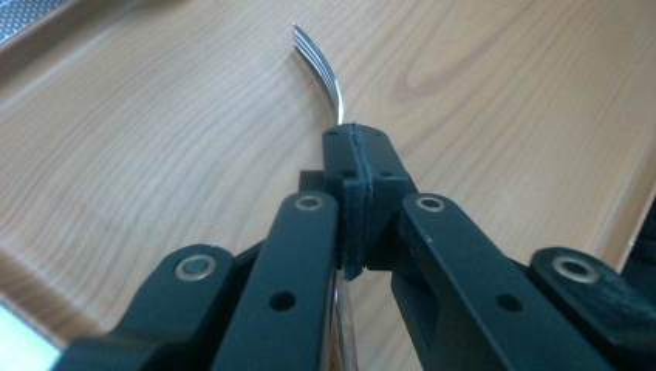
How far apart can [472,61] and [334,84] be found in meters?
0.084

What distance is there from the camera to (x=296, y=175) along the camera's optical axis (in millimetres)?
150

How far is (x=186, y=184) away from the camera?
0.454 feet

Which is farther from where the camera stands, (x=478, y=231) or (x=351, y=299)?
(x=351, y=299)

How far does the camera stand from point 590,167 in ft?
0.634

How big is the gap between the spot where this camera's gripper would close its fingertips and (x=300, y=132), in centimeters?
5.3

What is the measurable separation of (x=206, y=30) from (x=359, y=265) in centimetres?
12.7

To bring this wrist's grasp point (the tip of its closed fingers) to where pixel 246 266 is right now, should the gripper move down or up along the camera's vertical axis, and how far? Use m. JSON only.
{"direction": "down", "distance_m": 0.021}

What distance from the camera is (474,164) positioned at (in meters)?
0.174

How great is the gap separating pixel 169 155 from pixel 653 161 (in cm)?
26.7

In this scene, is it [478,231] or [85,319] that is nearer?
[478,231]

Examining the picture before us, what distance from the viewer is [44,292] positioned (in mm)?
118

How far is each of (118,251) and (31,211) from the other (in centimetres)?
3.4

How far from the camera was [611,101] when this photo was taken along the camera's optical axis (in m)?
0.206

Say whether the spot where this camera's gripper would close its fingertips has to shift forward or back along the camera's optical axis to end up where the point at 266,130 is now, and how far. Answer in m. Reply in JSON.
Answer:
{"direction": "forward", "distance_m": 0.042}

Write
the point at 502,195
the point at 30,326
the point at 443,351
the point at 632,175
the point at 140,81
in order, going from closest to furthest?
1. the point at 443,351
2. the point at 30,326
3. the point at 140,81
4. the point at 502,195
5. the point at 632,175

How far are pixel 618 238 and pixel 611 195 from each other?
0.088 ft

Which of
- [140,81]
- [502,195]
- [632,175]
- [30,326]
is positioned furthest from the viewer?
[632,175]

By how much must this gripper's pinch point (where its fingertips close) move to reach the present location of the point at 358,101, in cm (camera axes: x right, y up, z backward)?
(1.0, 3.6, -5.5)

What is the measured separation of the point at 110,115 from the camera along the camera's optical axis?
13.6cm

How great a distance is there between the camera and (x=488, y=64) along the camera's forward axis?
18.7cm

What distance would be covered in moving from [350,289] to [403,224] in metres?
0.075

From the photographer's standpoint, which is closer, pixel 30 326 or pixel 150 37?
pixel 30 326

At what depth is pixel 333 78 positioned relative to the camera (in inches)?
6.22

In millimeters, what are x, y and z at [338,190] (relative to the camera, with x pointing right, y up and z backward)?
(3, -1, -86)

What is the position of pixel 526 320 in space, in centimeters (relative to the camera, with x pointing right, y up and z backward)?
(3.0, -2.1, -5.1)

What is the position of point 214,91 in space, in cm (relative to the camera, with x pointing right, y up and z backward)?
(-5.0, 4.1, -14.7)
